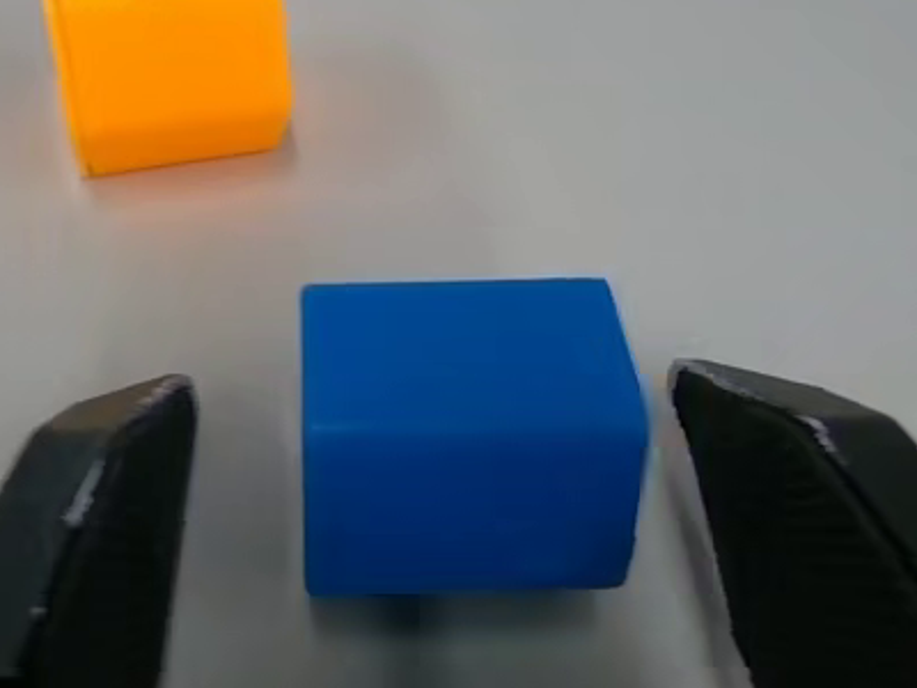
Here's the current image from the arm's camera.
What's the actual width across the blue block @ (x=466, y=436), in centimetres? 3.0
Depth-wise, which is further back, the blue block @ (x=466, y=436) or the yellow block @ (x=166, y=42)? yellow block
